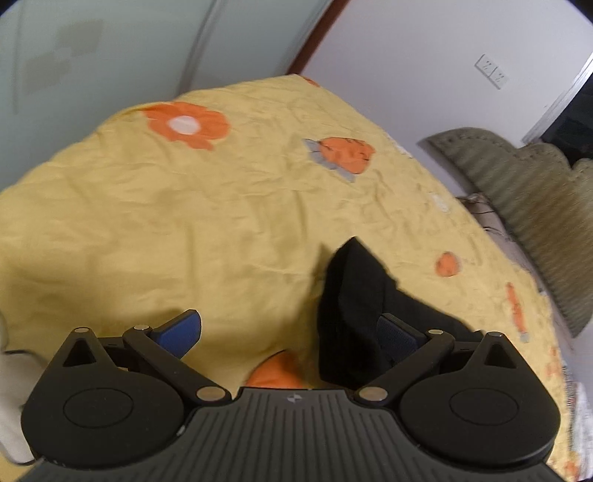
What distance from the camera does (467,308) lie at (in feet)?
1.282

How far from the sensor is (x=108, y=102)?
0.415 metres

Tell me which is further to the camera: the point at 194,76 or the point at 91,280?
the point at 194,76

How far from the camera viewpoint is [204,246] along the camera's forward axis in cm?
21.0

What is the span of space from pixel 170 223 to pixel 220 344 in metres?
0.102

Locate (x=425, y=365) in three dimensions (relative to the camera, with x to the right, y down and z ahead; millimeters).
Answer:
(41, 36, 73)

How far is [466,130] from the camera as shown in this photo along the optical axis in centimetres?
107.0

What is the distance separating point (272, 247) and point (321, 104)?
454 mm

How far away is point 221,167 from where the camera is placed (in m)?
0.268

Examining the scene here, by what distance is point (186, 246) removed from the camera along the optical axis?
20.2 centimetres

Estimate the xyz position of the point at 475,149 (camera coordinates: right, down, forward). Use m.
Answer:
(0.909, -0.496, 1.095)

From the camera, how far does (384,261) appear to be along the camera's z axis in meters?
0.332

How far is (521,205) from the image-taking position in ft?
3.660

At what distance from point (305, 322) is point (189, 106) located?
281mm

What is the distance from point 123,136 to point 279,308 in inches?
8.78

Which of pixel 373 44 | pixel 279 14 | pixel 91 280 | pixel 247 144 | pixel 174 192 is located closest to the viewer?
pixel 91 280

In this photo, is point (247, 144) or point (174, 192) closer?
point (174, 192)

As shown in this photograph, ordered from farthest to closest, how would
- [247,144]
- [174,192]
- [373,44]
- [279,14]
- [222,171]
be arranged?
[373,44] > [279,14] > [247,144] > [222,171] > [174,192]

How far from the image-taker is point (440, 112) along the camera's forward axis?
1.101 metres

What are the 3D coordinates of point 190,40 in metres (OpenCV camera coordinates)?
(-0.249, -0.503, 0.490)

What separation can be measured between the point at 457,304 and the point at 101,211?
1.547 ft

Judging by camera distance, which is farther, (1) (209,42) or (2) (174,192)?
(1) (209,42)

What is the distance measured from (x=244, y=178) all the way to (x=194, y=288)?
138 millimetres
